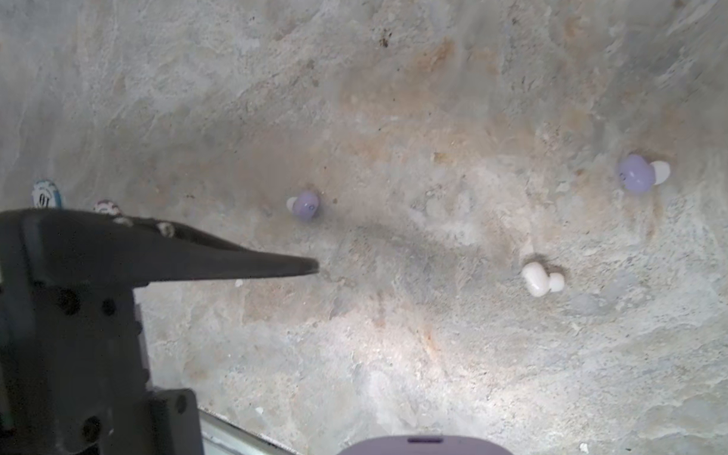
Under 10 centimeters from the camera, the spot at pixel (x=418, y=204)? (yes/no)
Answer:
no
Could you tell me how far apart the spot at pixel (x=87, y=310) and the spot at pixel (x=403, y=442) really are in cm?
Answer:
11.8
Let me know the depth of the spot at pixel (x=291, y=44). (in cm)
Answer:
34.2
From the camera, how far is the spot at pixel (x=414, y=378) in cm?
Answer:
29.6
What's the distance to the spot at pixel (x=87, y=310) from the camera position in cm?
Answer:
14.6
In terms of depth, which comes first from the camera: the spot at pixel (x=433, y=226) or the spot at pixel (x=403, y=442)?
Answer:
spot at pixel (x=403, y=442)
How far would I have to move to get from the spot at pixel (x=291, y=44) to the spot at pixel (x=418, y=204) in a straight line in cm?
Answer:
15.2
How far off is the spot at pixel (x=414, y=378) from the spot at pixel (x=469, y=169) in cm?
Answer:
15.1
